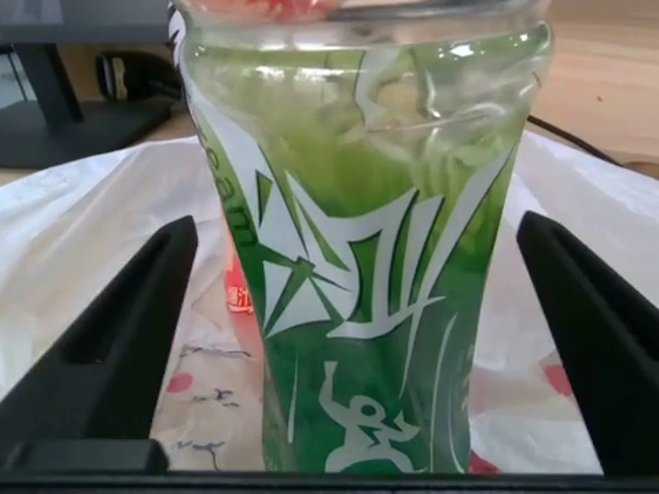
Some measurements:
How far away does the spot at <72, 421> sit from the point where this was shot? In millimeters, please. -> 67mm.
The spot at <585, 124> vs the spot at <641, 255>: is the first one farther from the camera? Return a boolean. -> True
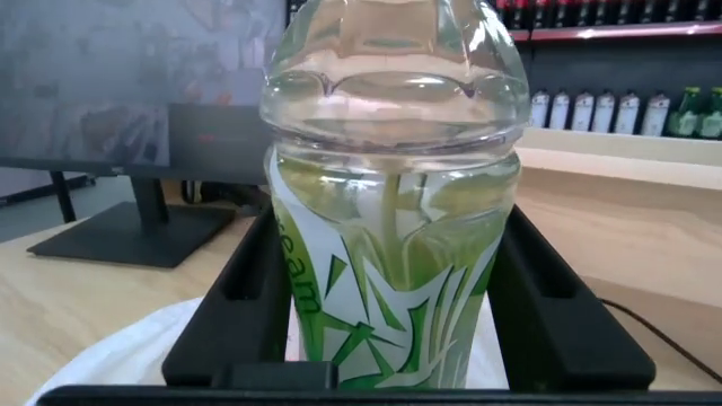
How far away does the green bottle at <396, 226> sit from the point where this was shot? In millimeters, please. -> 79mm.
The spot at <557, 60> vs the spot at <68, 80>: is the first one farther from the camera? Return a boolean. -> True
